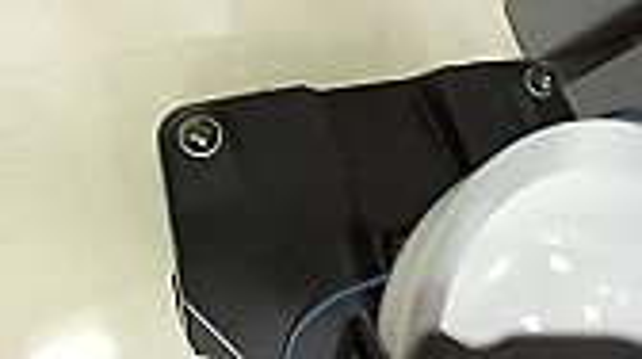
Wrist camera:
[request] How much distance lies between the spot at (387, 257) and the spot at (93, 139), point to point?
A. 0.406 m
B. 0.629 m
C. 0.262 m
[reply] B. 0.629 m
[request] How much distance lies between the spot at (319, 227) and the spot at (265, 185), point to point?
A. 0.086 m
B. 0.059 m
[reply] A. 0.086 m
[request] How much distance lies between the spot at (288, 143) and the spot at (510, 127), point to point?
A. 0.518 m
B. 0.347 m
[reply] B. 0.347 m
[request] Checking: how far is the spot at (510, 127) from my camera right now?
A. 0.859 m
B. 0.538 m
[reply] B. 0.538 m
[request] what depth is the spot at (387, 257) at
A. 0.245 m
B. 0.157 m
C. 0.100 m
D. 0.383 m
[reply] D. 0.383 m
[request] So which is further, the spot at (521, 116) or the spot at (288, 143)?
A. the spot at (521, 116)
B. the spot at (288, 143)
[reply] A. the spot at (521, 116)
